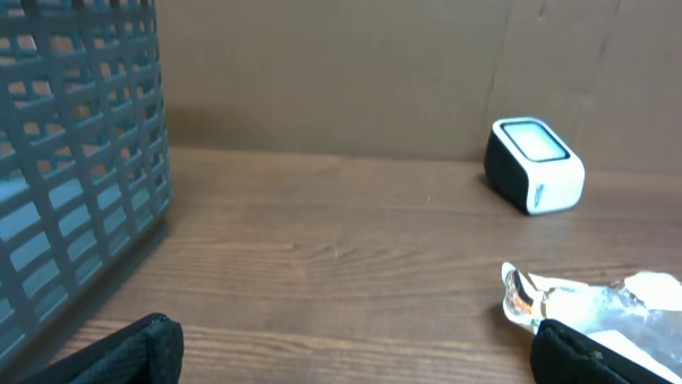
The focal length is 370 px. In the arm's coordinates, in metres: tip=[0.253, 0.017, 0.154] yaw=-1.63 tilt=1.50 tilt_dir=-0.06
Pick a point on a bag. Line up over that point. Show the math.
Bag: pixel (624, 312)
Going straight down, the gripper lands: below the picture
Gap right in the picture ≈ 0.228 m
Gap up in the picture ≈ 0.148 m
Picture right, in the arm's axes = (cos(yaw), sin(yaw)) = (cos(-1.63), sin(-1.63)) = (-0.059, -0.998)
Picture up, in the arm's axes = (-sin(yaw), cos(yaw)) = (0.998, -0.059)
Move = gap right × picture right + gap up × picture up = 0.228 × (-0.059, -0.998) + 0.148 × (0.998, -0.059) = (0.134, -0.236) m
New position = tip + move = (0.253, 0.017) + (0.134, -0.236) = (0.387, -0.219) m
Length of the move = √(0.134² + (-0.236)²) = 0.271 m
Lined up before the move (within 0.02 m)? 0.271 ≥ 0.02, so no
